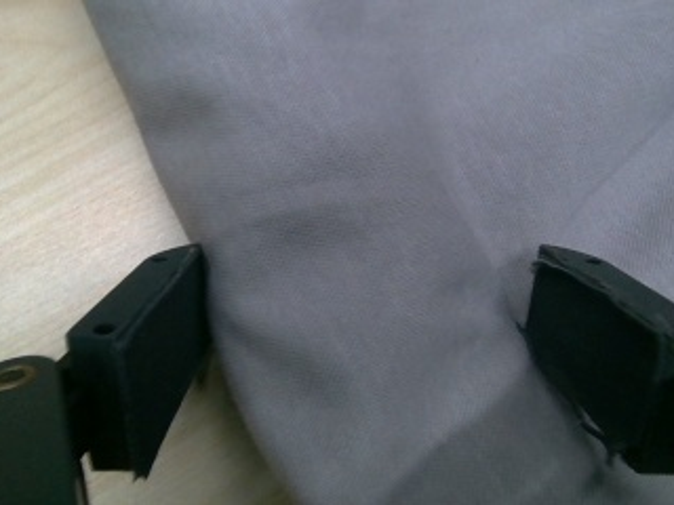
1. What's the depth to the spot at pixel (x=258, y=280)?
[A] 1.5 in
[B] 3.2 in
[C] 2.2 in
[B]
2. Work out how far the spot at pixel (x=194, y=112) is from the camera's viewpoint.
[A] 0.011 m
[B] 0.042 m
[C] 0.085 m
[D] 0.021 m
[C]
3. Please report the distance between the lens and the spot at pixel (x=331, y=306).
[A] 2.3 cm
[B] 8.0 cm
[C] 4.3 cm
[B]
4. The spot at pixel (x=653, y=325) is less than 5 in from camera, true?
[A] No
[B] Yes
[B]
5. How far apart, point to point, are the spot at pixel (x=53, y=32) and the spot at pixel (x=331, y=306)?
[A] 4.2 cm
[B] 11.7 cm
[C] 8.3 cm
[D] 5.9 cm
[B]
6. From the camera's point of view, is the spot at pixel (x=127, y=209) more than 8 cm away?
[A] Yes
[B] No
[A]
